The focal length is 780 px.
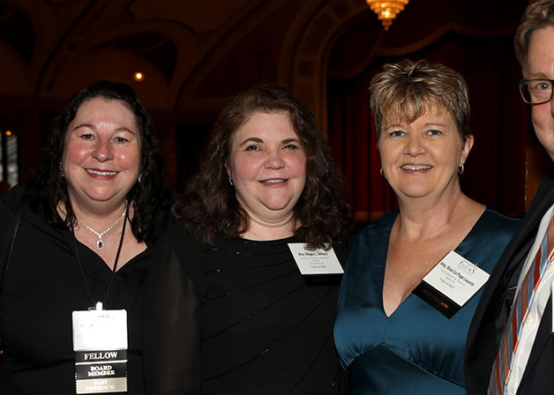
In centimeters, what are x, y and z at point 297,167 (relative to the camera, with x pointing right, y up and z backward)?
(5, 8, -206)

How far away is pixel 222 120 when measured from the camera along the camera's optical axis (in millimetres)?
2119

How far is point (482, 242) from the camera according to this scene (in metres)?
1.92

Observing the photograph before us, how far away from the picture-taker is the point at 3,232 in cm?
220

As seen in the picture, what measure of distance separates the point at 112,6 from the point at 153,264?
10.00 meters

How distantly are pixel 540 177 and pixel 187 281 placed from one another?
3.48 feet

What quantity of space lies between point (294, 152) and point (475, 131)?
10.4 metres

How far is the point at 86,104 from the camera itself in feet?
7.28

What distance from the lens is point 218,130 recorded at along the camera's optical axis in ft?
6.99

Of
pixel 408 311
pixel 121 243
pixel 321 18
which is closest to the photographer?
pixel 408 311

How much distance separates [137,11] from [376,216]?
16.2 feet

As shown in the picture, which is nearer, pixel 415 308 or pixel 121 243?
pixel 415 308

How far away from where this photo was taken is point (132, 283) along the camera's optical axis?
216 centimetres

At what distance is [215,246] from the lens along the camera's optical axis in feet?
6.58

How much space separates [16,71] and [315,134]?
34.4 ft

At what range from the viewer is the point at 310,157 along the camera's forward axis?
213cm

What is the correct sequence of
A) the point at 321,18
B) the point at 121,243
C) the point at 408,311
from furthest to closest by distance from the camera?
1. the point at 321,18
2. the point at 121,243
3. the point at 408,311

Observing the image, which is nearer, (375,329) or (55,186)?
(375,329)

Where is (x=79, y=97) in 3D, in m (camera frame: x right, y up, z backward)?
(-0.56, 0.28, -2.24)

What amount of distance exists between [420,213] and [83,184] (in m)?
0.91

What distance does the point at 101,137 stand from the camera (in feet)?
7.15

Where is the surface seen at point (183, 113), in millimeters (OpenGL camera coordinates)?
(-1585, 1418, -13421)
